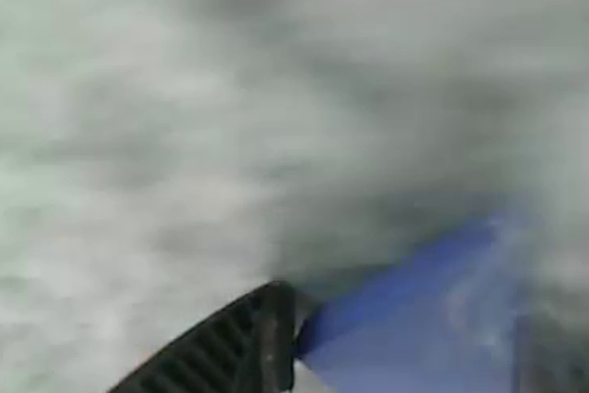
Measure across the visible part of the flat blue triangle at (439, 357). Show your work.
True span ≈ 3.4 cm
Edge pixels: (299, 351), (517, 361)
Apparent span = √((517 - 299)² + (361 - 351)²) = 218 px
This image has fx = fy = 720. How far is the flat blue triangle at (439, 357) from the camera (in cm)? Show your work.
Distance from the camera = focal length · true span / apparent span = 720 · 3.4 / 218 = 11.2 cm
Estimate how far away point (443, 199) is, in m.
0.094
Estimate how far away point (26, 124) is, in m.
0.103
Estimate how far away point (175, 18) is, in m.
0.086
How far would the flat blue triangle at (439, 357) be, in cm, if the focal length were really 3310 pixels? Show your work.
Distance from the camera = focal length · true span / apparent span = 3310 · 3.4 / 218 = 51.6 cm
